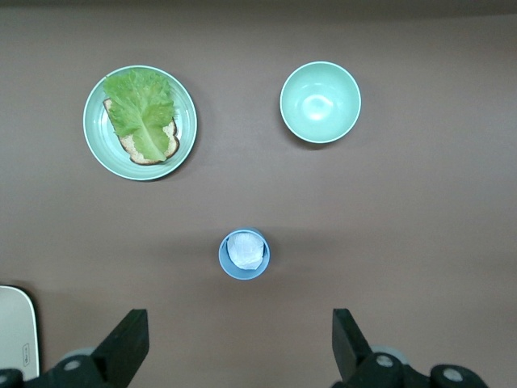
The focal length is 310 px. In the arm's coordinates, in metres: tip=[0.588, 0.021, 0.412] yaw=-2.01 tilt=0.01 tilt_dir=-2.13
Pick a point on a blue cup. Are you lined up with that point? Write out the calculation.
Blue cup: at (239, 274)
Going straight down, the gripper lands at: (254, 210)
Gap right in the image ≈ -0.028 m
Gap up in the image ≈ -0.102 m
Image right, in the arm's axes = (cos(yaw), sin(yaw)) = (cos(-2.01), sin(-2.01)) = (-0.425, -0.905)
Image up, in the arm's axes = (-sin(yaw), cos(yaw)) = (0.905, -0.425)
Move = gap right · image right + gap up · image up = -0.028 · (-0.425, -0.905) + (-0.102) · (0.905, -0.425) = (-0.080, 0.069) m
Target = tip + move = (0.588, 0.021) + (-0.080, 0.069) = (0.508, 0.090) m
Distance to move = √((-0.080)² + 0.069²) = 0.106 m
Lined up (within 0.02 m)? 0.106 ≥ 0.02, so no
